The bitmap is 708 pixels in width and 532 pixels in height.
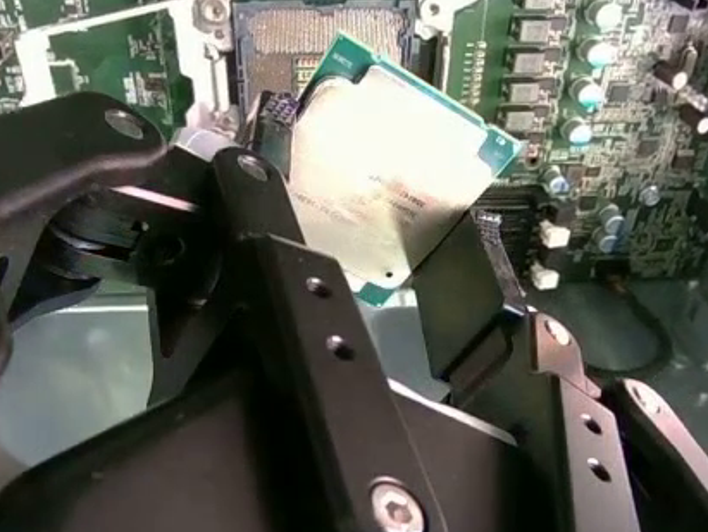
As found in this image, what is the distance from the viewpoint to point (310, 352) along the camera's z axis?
0.08m

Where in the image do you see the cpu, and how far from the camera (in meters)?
[385,167], 0.150 meters

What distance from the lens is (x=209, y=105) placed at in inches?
9.16

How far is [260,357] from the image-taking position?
8.4 centimetres

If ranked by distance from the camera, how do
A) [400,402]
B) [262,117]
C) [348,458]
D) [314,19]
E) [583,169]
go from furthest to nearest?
[583,169] > [314,19] > [262,117] > [400,402] > [348,458]

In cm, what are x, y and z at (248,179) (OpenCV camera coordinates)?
(-1.7, -1.4, 11.3)

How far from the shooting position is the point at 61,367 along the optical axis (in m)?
0.25

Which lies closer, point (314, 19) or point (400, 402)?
point (400, 402)

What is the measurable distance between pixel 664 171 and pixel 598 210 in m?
0.03

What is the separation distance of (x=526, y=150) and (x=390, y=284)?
0.12 metres

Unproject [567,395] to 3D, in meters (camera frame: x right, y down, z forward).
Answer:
(0.033, 0.020, 0.105)

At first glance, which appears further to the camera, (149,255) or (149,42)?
(149,42)

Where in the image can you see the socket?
(326, 42)

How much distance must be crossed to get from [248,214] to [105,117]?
1.09 inches

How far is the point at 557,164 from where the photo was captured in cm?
26.8

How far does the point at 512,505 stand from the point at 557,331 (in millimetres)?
51

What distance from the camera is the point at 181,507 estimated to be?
0.204 feet

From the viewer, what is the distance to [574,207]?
10.26 inches

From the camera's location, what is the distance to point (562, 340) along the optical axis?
0.13 meters
